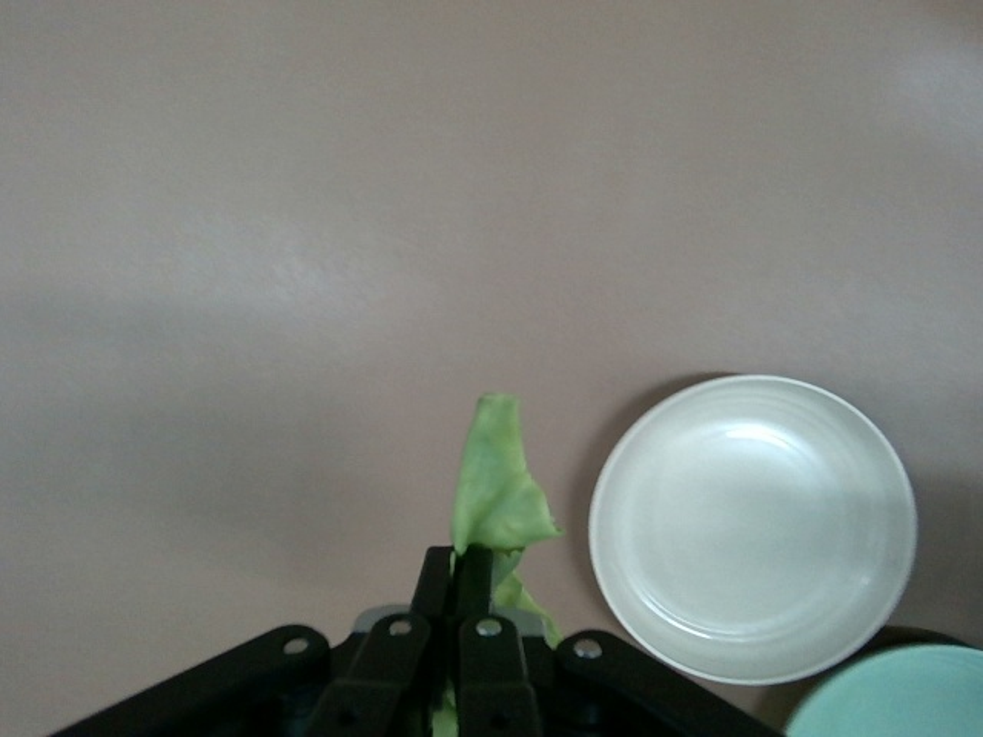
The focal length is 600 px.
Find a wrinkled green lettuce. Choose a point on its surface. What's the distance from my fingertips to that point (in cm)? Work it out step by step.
Where the fingertips would meet: at (458, 600), depth ~ 16.4 cm
Wrinkled green lettuce: at (503, 515), depth ~ 16.8 cm
Ahead = object depth - fingertip depth = 16.8 - 16.4 = 0.4 cm
Right of the fingertips ~ 1.2 cm
Down from the fingertips ~ -2.3 cm
Distance = sqrt(ahead**2 + right**2 + down**2) = sqrt(0.4**2 + 1.2**2 + (-2.3)**2) = 2.6 cm
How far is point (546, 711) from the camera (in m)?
0.11
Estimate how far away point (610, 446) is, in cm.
39.5
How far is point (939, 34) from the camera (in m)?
0.36
